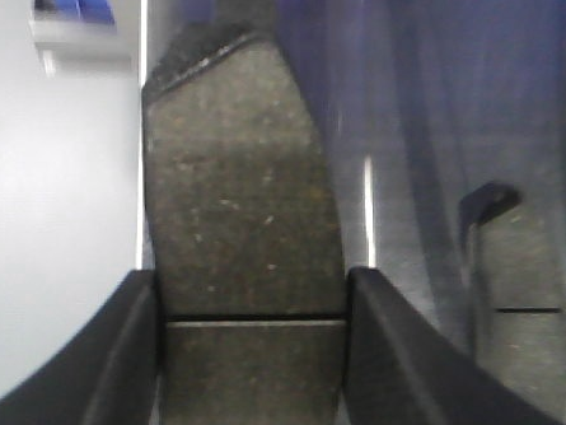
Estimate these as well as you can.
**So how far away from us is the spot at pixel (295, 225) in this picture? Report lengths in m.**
Its depth is about 0.112 meters.

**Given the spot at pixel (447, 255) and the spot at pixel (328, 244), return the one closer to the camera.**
The spot at pixel (328, 244) sits closer.

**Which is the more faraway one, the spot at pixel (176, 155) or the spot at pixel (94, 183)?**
The more distant is the spot at pixel (94, 183).

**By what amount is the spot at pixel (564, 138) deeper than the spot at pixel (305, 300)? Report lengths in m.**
It's 0.202 meters deeper.

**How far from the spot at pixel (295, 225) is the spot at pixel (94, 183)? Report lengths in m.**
I get 1.052 meters.

